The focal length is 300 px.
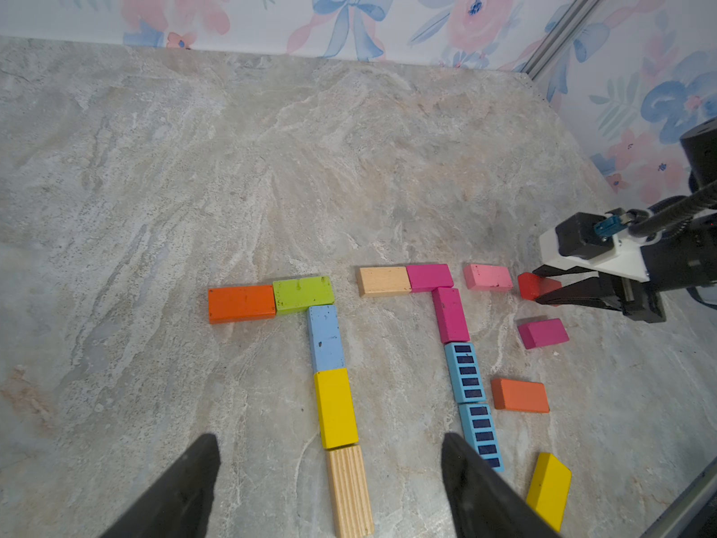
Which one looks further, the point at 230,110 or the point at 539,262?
the point at 539,262

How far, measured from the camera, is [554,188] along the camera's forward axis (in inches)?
22.48

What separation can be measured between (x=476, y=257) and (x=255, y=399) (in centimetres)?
32.9

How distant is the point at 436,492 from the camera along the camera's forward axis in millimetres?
284

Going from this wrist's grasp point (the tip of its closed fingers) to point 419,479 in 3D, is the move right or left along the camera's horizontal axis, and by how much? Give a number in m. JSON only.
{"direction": "right", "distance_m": 0.064}

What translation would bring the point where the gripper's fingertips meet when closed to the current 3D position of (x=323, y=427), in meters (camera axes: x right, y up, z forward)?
(-0.023, -0.078, 0.166)

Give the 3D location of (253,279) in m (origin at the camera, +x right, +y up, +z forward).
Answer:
(-0.111, -0.011, 0.306)

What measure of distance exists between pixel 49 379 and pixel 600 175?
2.882ft

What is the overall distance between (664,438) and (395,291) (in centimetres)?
38.8

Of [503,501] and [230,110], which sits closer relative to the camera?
[503,501]

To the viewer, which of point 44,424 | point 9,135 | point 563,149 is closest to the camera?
point 44,424

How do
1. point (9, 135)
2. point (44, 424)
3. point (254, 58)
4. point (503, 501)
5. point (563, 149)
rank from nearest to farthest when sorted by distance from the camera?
point (503, 501)
point (44, 424)
point (9, 135)
point (254, 58)
point (563, 149)

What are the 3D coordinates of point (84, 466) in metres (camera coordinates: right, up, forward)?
(-0.204, -0.138, 0.202)

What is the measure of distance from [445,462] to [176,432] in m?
0.233

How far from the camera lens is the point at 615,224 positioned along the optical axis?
28.7 cm

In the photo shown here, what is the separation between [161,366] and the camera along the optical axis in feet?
0.806

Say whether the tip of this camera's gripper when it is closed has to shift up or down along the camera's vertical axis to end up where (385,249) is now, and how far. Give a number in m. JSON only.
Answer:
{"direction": "up", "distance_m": 0.074}

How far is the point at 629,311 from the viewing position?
12.62 inches

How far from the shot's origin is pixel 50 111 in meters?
0.305

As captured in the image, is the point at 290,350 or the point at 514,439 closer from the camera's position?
the point at 290,350

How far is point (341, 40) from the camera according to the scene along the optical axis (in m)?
0.527

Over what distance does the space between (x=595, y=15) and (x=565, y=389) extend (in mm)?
727

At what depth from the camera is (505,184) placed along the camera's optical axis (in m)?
0.526

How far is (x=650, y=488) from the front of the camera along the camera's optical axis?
1.219ft

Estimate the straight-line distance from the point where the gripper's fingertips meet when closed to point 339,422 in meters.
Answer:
0.186

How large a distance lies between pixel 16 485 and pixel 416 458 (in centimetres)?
31.2

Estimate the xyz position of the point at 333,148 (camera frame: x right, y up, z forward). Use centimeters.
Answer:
(-3.8, 15.8, 42.5)
